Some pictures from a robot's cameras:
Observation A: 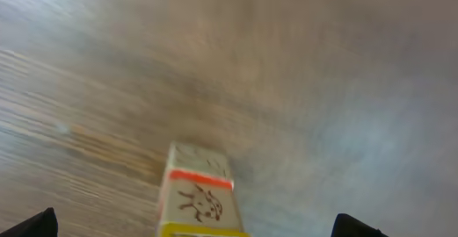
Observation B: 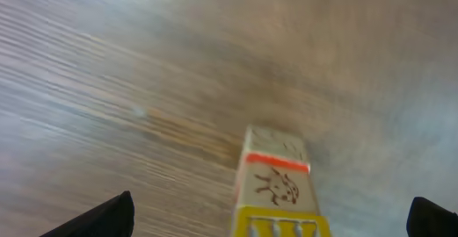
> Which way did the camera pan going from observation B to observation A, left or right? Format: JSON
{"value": "right"}
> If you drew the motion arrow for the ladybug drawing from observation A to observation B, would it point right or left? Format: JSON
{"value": "right"}
